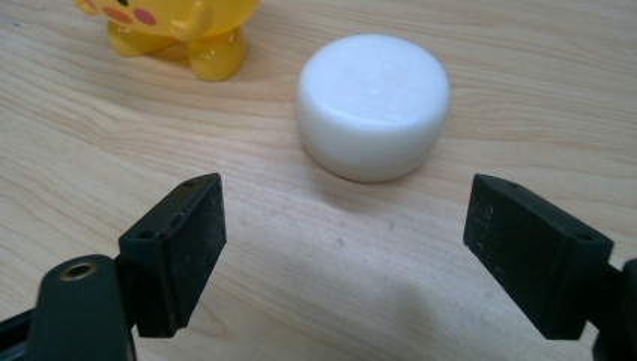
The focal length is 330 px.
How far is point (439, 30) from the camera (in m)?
0.214
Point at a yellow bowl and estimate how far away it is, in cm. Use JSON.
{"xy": [181, 24], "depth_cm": 15.2}
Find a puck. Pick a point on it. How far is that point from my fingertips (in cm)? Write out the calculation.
Where the fingertips would meet: at (343, 199), depth ≈ 11.2 cm
Puck: at (374, 103), depth ≈ 12.6 cm
Ahead = object depth − fingertip depth = 12.6 − 11.2 = 1.4 cm
Right of the fingertips ≈ 1.3 cm
Down from the fingertips ≈ -3.6 cm
Total distance = √(ahead² + right² + down²) = √(1.4² + 1.3² + (-3.6)²) = 4.1 cm
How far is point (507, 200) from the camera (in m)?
0.077
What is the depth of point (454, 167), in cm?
15.3
